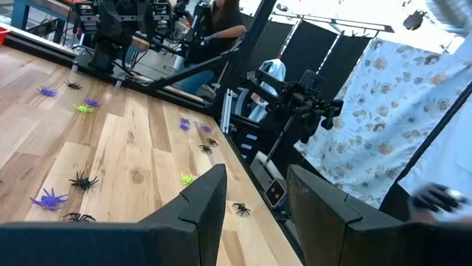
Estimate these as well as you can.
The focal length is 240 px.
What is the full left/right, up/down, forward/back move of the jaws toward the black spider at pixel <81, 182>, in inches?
Left by 8.6 inches, down by 4.3 inches, forward by 7.0 inches
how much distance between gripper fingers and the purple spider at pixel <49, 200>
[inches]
11.0 inches
